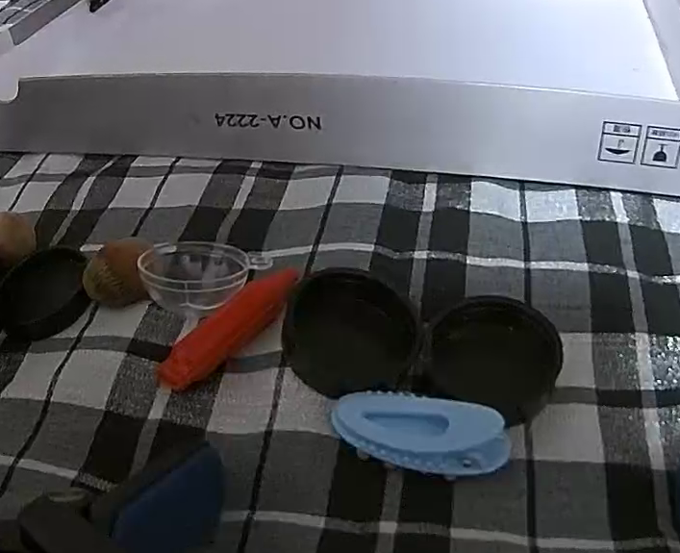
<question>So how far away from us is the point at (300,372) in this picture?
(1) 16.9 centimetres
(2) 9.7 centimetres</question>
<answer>1</answer>
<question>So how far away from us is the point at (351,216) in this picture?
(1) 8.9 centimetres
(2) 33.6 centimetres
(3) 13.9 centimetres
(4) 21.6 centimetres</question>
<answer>4</answer>
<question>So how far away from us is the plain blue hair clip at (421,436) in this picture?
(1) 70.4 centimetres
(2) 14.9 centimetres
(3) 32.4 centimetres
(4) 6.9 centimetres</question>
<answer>2</answer>
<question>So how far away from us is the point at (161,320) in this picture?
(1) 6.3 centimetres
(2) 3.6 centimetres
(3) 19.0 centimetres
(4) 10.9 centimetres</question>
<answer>3</answer>
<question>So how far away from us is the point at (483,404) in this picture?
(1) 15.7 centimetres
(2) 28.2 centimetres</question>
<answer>1</answer>
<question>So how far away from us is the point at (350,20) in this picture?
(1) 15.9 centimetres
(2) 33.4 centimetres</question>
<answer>2</answer>
